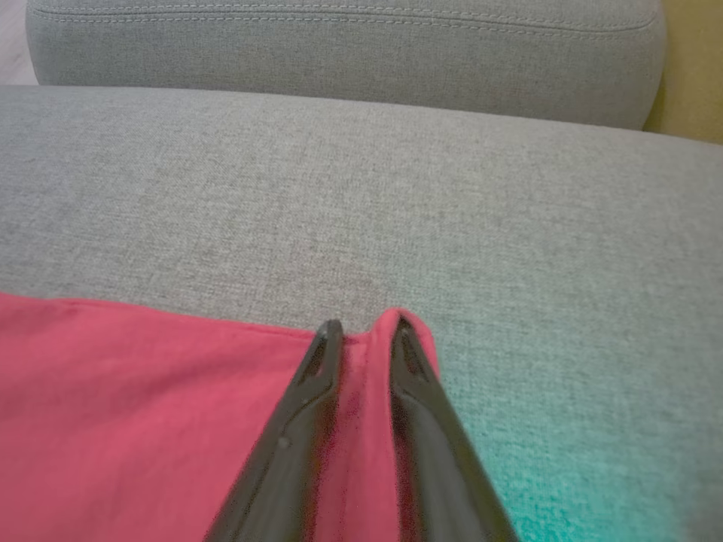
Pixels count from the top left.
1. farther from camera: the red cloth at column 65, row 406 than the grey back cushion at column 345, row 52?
no
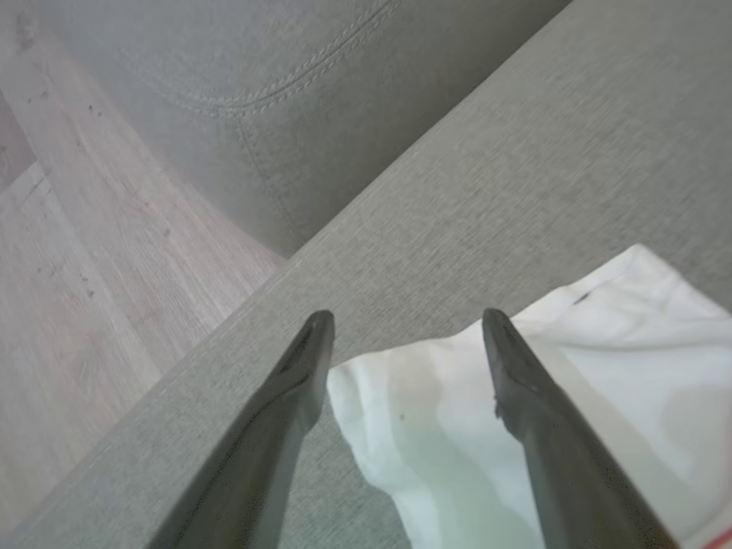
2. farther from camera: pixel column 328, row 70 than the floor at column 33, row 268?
no
